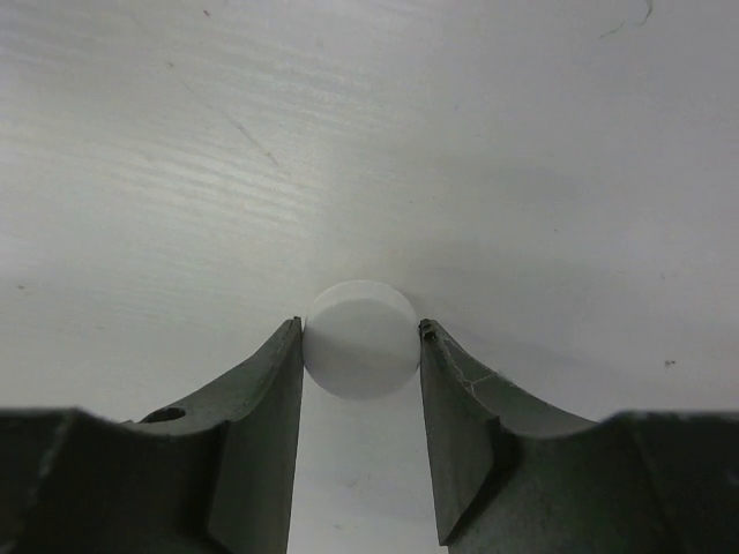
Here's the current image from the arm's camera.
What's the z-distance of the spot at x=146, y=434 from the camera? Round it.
0.04 m.

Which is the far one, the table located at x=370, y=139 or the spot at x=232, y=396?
The table located at x=370, y=139.

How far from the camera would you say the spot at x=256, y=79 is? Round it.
0.15 m.

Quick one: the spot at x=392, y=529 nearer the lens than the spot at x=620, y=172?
Nope.

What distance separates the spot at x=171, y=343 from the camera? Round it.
0.18 m.

